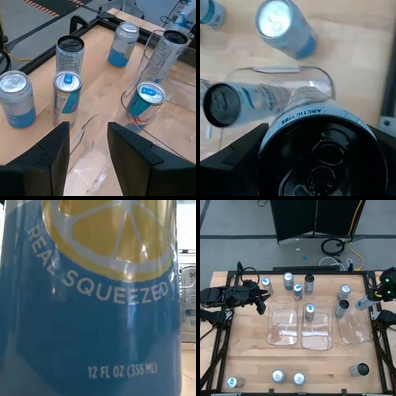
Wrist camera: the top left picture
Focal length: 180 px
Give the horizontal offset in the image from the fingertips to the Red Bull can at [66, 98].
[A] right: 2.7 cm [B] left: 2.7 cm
B

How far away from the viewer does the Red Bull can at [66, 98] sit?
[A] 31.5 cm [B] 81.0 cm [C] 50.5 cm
A

